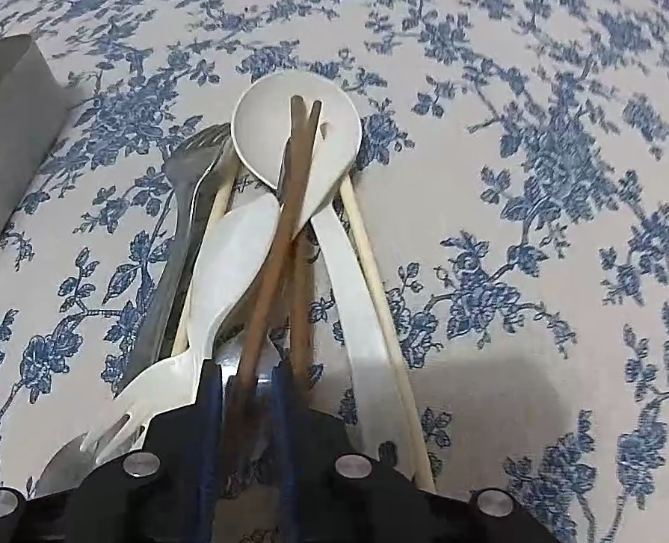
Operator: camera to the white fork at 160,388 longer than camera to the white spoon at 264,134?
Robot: No.
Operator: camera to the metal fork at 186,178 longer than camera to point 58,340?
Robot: Yes.
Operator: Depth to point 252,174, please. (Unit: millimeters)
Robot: 197 mm.
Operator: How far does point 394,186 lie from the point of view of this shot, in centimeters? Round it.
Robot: 19 cm.
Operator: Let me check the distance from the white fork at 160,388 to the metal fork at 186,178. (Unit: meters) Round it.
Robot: 0.10 m.
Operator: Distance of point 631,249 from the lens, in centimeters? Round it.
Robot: 18 cm.
